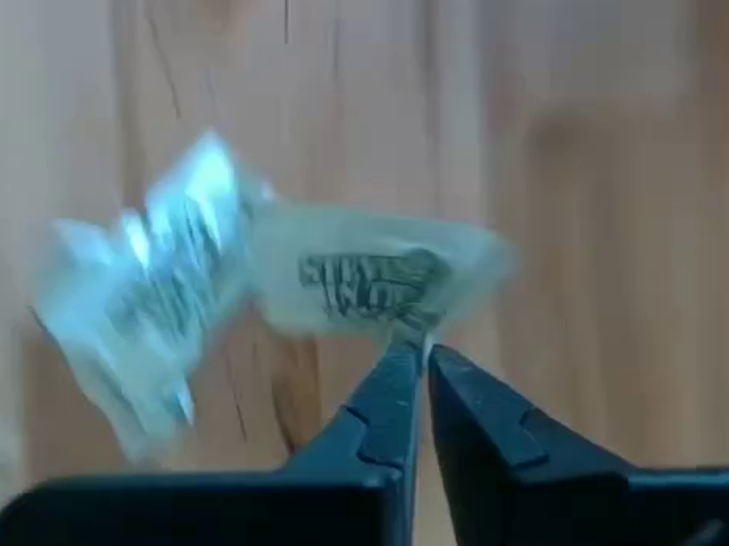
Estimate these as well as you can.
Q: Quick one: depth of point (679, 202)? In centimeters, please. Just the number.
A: 11.1
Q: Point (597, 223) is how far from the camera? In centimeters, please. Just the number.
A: 11.5
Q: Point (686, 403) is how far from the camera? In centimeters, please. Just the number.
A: 11.1
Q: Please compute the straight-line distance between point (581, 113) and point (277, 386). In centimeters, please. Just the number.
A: 9.9
